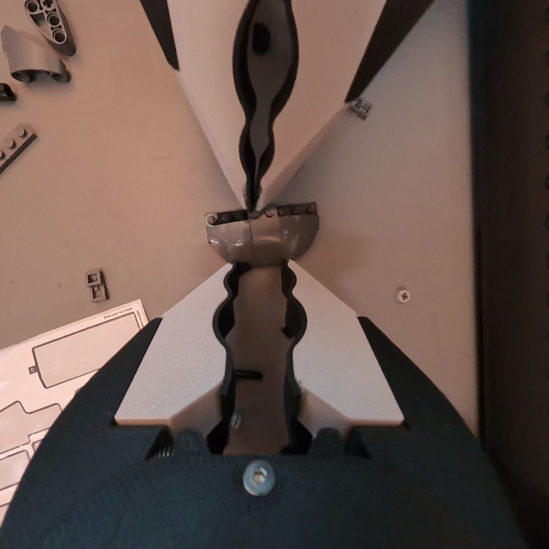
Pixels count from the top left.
Q1. depth of the point at 294,104 relative to the point at 402,538, how much more
Use millimetres.
A1. 55

Q2. How much further from the lens than the point at 328,313 is the point at 236,262? Use millimetres.
A2. 45

Q3. At what distance from the camera does the point at 249,260 appear? Use millimetres.
A3. 151

